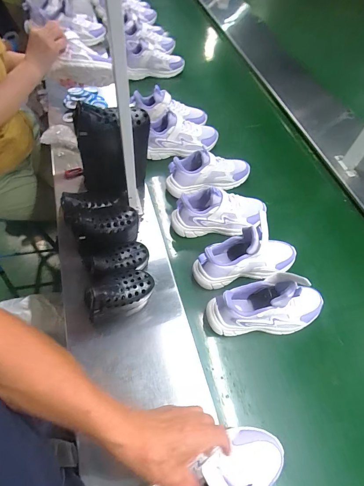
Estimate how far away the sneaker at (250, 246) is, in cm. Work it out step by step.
Edge pixels: (205, 289), (279, 240)
Actual span across the view ~ 19.5 cm
Span in pixels = sqrt((279 - 205)**2 + (289 - 240)**2) = 89 px
Focal length ~ 290 px
Distance from the camera = focal length * actual span / span in pixels = 290 * 19.5 / 89 = 63.5 cm
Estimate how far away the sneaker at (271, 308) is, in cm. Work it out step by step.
Edge pixels: (211, 328), (319, 292)
Actual span across the view ~ 22.8 cm
Span in pixels = sqrt((319 - 211)**2 + (328 - 292)**2) = 114 px
Distance from the camera = focal length * actual span / span in pixels = 290 * 22.8 / 114 = 58.0 cm
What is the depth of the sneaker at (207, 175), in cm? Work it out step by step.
Edge pixels: (165, 181), (250, 166)
Actual span across the view ~ 23.1 cm
Span in pixels = sqrt((250 - 165)**2 + (181 - 166)**2) = 86 px
Distance from the camera = focal length * actual span / span in pixels = 290 * 23.1 / 86 = 77.9 cm
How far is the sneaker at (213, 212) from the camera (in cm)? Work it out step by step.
Edge pixels: (171, 214), (266, 209)
Actual span across the view ~ 23.7 cm
Span in pixels = sqrt((266 - 171)**2 + (214 - 209)**2) = 95 px
Distance from the camera = focal length * actual span / span in pixels = 290 * 23.7 / 95 = 72.3 cm
